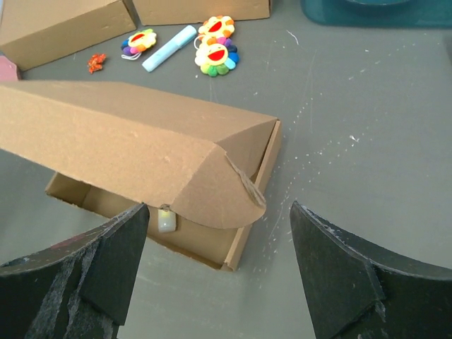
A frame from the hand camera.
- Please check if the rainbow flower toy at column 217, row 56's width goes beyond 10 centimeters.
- no
